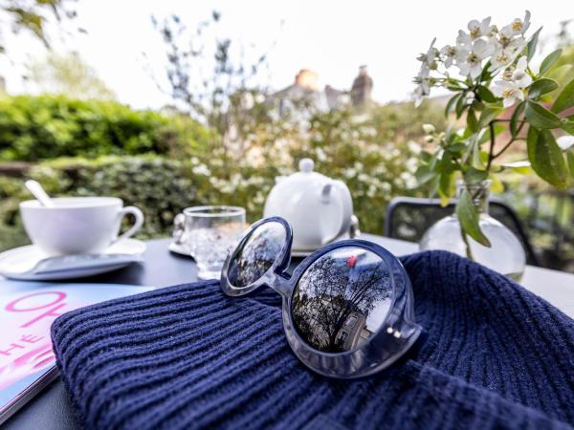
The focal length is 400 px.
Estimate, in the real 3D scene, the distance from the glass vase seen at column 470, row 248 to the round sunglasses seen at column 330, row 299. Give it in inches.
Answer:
Just about 8.4 inches.
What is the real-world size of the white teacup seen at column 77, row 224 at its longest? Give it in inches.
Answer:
My estimate is 5.1 inches.
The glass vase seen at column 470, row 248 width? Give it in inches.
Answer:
The glass vase seen at column 470, row 248: about 3.5 inches.
